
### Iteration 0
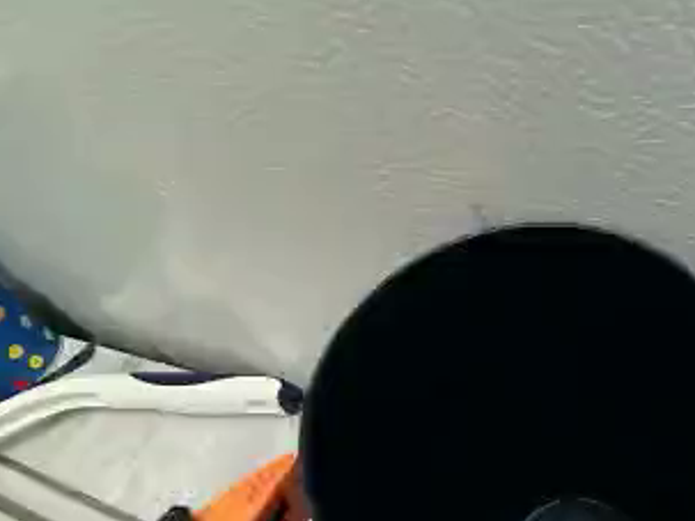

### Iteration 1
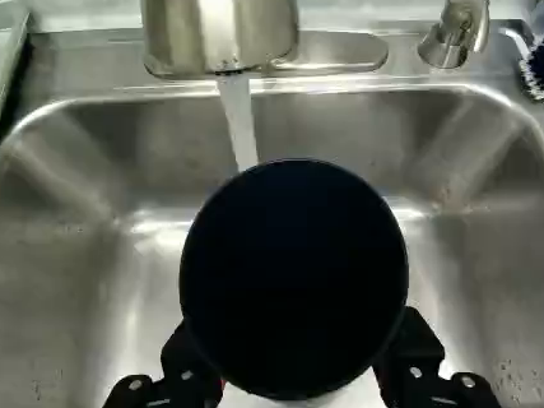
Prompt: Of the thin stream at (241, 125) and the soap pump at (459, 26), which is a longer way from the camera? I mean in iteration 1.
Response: soap pump

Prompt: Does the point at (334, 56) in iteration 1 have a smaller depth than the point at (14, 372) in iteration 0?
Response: Yes

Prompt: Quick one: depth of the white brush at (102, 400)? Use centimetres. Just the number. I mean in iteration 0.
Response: 38

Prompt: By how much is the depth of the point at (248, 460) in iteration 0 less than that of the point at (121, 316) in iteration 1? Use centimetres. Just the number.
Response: 11

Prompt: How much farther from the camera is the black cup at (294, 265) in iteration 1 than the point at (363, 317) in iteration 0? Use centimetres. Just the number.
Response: 3

